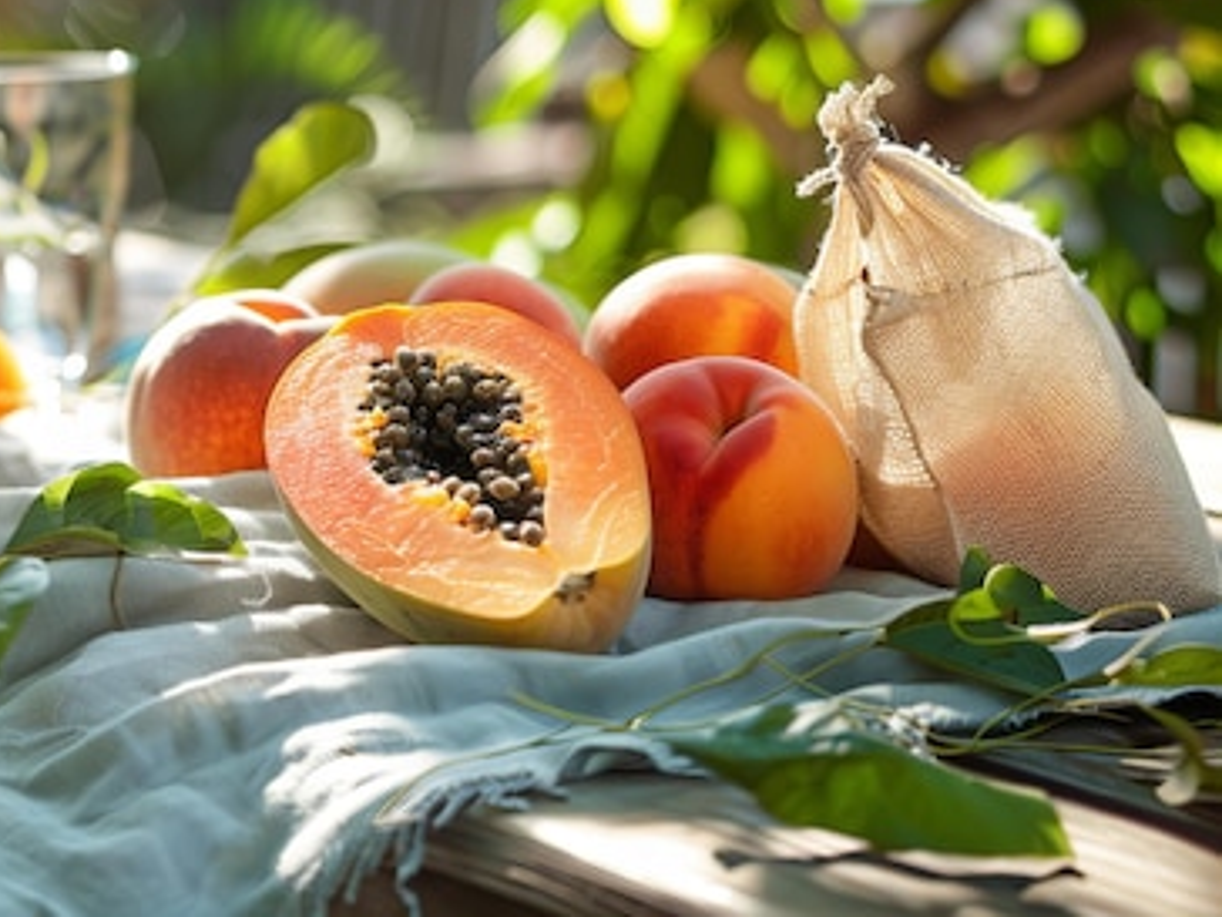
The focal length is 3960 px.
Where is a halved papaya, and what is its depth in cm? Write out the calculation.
Location: (464, 478)
Endpoints: (290, 364), (642, 596)
Apparent size = sqrt((642 - 290)**2 + (596 - 364)**2) = 422 px
Real size ~ 12.0 cm
Distance = focal length * real size / apparent size = 3960 * 12.0 / 422 = 112.6 cm
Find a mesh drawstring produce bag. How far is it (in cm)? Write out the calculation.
Location: (985, 387)
Endpoints: (824, 105), (1173, 609)
Apparent size = sqrt((1173 - 824)**2 + (609 - 105)**2) = 613 px
Real size ~ 17.6 cm
Distance = focal length * real size / apparent size = 3960 * 17.6 / 613 = 113.7 cm
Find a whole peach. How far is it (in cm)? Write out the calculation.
Location: (743, 482)
Endpoints: (689, 361), (793, 596)
Apparent size = sqrt((793 - 689)**2 + (596 - 361)**2) = 257 px
Real size ~ 7.5 cm
Distance = focal length * real size / apparent size = 3960 * 7.5 / 257 = 115.6 cm
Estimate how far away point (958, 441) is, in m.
1.144
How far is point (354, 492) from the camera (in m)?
1.123
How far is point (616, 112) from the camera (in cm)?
209.3
